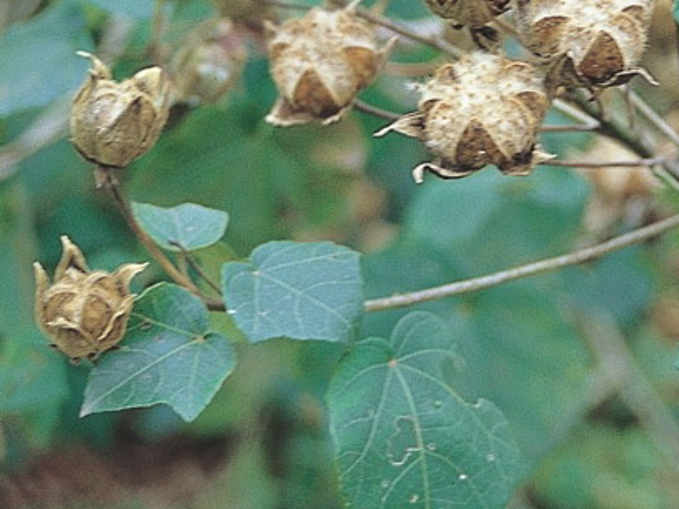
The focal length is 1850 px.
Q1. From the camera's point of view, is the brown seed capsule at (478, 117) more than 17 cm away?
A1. yes

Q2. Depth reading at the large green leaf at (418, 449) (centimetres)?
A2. It's roughly 28.8 cm from the lens.

